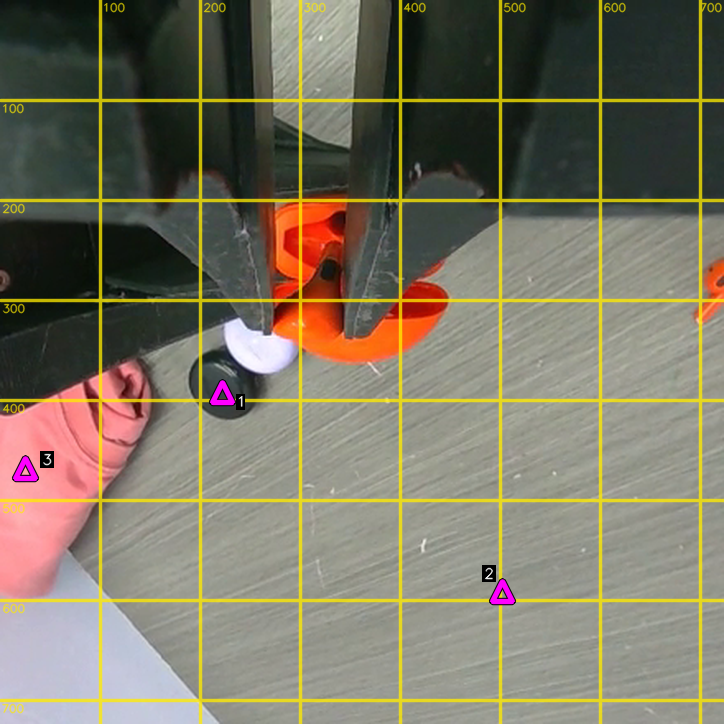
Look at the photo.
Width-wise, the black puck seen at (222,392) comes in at 49 mm.
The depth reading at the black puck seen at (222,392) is 423 mm.
